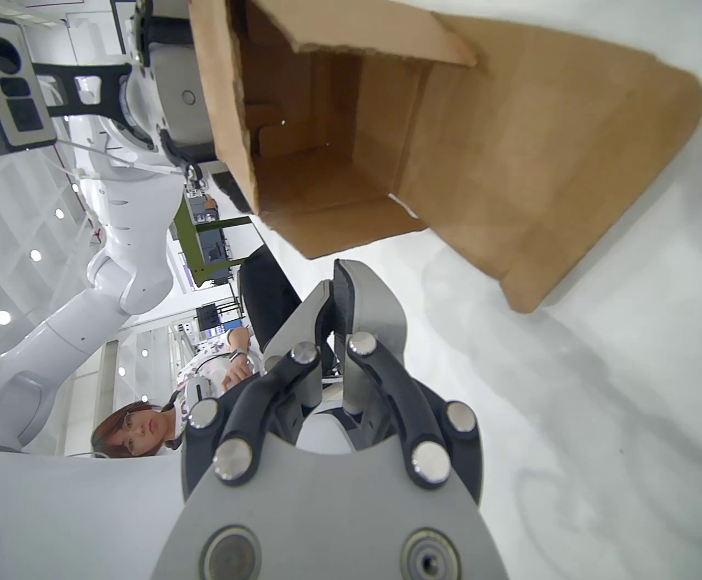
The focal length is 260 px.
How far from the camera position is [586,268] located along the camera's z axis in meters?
0.077

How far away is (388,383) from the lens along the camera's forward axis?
0.073 meters

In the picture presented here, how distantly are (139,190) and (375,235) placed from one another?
1.034ft

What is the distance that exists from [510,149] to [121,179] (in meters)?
0.358

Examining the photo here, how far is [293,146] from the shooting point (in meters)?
0.177

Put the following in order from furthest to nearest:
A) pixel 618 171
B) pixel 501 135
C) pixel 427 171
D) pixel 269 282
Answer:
pixel 269 282 > pixel 427 171 > pixel 501 135 > pixel 618 171

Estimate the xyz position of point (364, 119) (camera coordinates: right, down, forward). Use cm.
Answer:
(1.0, -9.1, 15.2)

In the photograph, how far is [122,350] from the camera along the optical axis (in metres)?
4.567

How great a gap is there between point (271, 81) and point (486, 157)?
0.435 ft

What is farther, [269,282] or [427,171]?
[269,282]

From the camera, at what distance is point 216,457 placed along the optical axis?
54 millimetres

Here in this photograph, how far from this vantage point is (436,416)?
0.227 ft

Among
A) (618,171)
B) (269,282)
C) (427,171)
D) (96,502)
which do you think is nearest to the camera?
(618,171)

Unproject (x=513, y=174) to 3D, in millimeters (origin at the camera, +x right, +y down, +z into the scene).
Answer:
(59, -36, 91)

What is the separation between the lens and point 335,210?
140mm

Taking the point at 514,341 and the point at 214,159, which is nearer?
the point at 514,341

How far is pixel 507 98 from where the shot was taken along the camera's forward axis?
8.5 cm

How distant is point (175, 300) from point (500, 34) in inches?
235.10

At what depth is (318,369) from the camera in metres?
0.081

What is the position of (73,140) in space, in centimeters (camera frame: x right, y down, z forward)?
(-26.9, -13.0, 23.1)

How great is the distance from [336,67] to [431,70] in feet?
0.256
